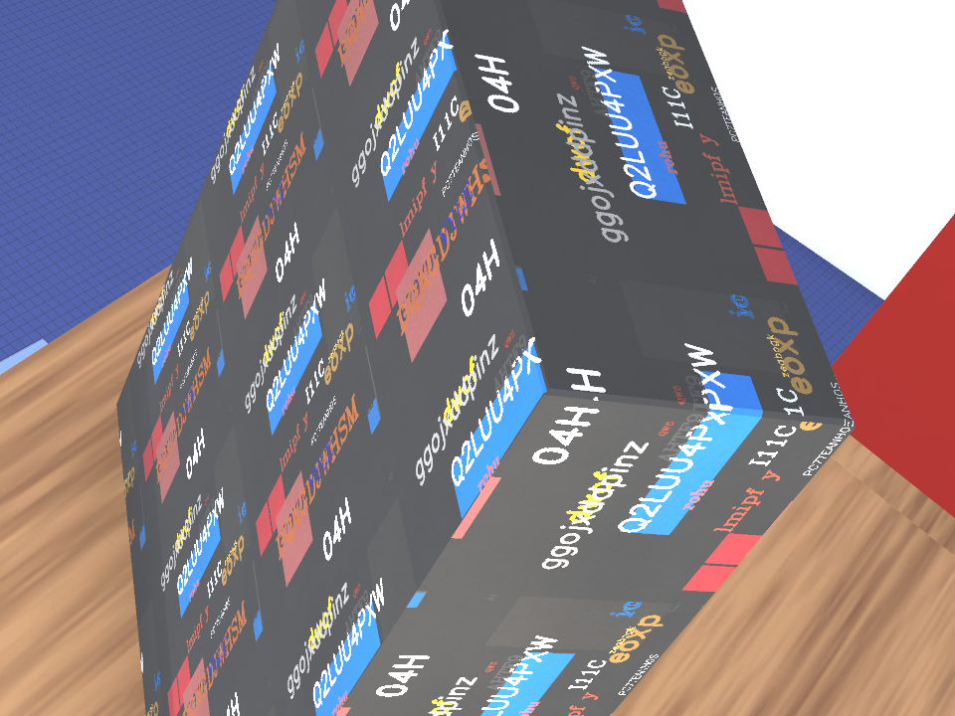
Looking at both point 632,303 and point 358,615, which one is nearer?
point 632,303

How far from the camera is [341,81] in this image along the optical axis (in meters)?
0.39

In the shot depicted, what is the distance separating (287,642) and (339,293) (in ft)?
0.24

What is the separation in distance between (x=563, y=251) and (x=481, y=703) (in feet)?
0.33

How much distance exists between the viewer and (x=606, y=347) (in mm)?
296

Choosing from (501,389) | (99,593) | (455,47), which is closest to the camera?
(501,389)

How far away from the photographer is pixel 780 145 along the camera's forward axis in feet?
10.99

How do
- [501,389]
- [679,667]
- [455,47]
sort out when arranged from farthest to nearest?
[679,667], [455,47], [501,389]

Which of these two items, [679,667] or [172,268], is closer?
[172,268]

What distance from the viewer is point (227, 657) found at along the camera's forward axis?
41.7cm

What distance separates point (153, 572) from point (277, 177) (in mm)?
122

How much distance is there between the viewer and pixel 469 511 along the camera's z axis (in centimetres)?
30.5

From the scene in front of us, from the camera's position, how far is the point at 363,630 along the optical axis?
0.34m

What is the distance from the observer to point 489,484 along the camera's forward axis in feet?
0.99

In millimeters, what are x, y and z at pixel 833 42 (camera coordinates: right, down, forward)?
(621, -551, 3196)

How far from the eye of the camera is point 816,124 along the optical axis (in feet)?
10.81

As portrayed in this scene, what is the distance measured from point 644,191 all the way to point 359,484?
0.08m

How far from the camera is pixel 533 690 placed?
1.178 feet

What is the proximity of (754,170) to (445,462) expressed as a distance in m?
3.15

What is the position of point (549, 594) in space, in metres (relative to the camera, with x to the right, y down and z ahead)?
(0.013, 0.043, 0.332)

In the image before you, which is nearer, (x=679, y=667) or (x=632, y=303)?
(x=632, y=303)

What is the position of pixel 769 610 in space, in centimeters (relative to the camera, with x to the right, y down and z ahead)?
(9.4, 8.1, 58.7)

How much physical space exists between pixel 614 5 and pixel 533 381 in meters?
0.11
